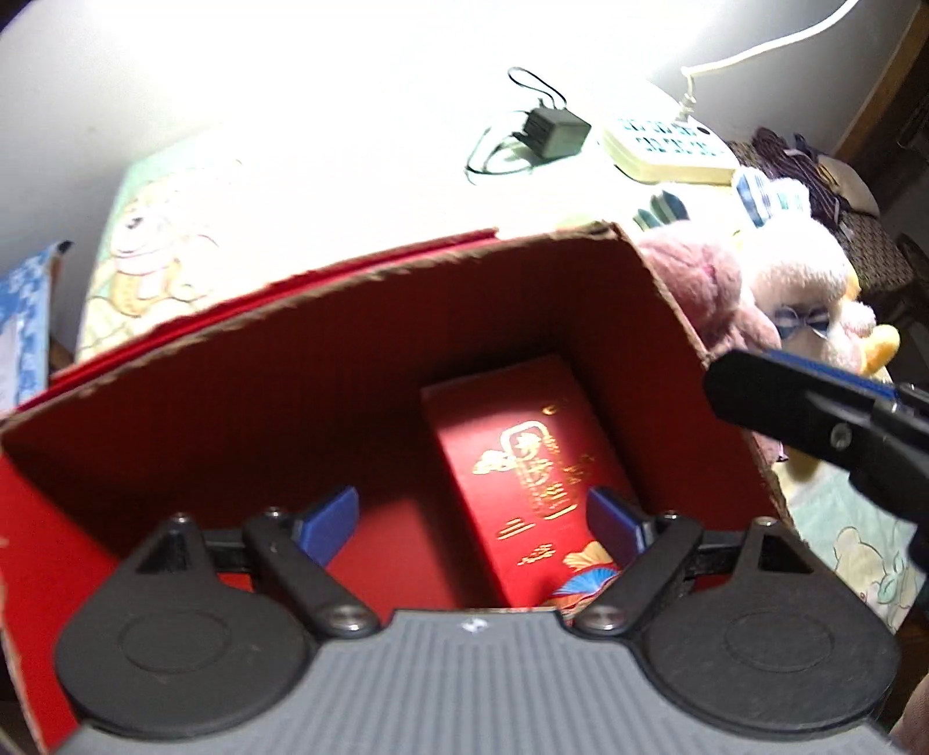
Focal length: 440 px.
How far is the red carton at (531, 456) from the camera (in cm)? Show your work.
Actual span ≈ 11.0 cm
Endpoints: (497, 370), (577, 570)
Span in pixels = √((577 - 497)² + (570 - 370)²) = 215 px
Depth = focal length × actual span / span in pixels = 440 × 11.0 / 215 = 22.5 cm
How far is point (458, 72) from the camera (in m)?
0.45
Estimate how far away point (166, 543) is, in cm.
7.4
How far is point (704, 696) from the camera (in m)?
0.04
